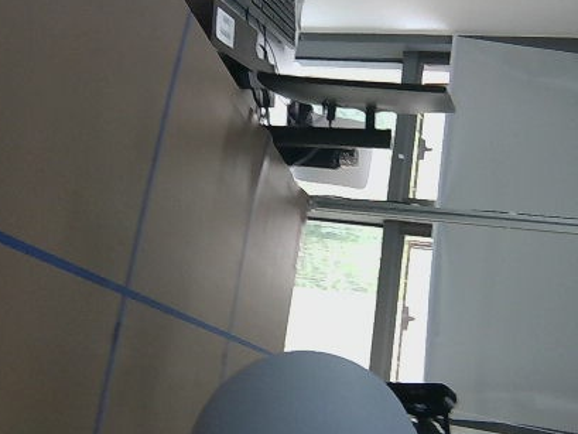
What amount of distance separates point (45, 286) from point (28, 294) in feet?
0.089

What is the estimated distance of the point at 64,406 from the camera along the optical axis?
0.695m

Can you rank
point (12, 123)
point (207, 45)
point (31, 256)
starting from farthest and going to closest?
point (207, 45), point (31, 256), point (12, 123)

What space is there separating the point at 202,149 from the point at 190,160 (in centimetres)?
4.3

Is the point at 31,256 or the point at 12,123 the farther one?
the point at 31,256

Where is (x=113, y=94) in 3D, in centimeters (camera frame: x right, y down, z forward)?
(-19.6, -13.8, 72.8)

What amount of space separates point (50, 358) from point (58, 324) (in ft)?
0.114

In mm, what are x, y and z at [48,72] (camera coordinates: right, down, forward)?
(-229, -137, 618)

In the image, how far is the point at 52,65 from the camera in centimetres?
62.3

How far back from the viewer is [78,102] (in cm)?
67.0

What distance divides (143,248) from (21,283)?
0.221 metres

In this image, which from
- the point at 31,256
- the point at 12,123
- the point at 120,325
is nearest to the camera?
the point at 12,123

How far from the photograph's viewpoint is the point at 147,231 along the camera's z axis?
0.829 metres

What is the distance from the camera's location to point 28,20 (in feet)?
1.911

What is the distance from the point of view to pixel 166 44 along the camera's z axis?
83.7cm

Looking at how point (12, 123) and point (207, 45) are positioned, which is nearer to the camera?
point (12, 123)

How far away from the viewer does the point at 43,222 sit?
2.085ft

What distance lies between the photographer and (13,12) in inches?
22.09

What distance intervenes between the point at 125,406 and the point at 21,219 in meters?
0.309

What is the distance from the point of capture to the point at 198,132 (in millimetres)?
948

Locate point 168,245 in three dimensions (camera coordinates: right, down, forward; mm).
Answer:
(-162, 38, 881)

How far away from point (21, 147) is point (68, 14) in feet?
0.471

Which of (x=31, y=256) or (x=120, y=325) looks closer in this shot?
(x=31, y=256)
